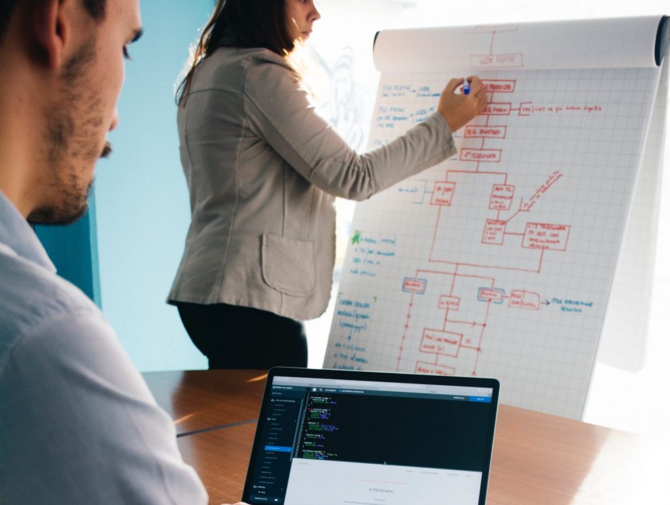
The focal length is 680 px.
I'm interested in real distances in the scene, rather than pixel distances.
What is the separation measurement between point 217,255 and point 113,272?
131 cm

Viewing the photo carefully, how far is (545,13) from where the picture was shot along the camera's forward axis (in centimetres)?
263

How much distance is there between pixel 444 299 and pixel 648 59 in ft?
2.37

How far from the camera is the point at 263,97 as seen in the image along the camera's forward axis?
4.93ft

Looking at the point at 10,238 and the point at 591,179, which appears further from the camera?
the point at 591,179

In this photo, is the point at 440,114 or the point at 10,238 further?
the point at 440,114

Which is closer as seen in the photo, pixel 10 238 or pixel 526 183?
pixel 10 238

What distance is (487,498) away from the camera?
0.94 meters

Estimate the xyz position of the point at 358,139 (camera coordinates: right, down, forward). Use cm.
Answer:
(11, -52, 313)

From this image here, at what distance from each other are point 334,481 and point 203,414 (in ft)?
1.54

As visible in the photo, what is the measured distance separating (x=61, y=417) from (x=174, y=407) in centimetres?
83

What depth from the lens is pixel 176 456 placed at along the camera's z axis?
498 mm

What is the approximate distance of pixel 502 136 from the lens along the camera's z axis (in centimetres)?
172

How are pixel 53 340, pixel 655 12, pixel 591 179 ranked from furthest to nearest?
pixel 655 12 > pixel 591 179 > pixel 53 340

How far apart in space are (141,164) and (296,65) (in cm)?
133

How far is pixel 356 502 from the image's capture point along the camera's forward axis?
796mm

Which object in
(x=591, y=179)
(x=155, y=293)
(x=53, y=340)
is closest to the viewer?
(x=53, y=340)

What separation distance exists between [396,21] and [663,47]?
5.30 ft

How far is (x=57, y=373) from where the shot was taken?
0.44 metres

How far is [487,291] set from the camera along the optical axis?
1648 millimetres

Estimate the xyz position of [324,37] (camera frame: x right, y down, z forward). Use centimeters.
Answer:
(-5, -100, 316)

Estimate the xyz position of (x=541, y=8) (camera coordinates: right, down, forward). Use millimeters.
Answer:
(799, -947, 2641)

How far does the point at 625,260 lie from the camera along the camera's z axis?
160 centimetres
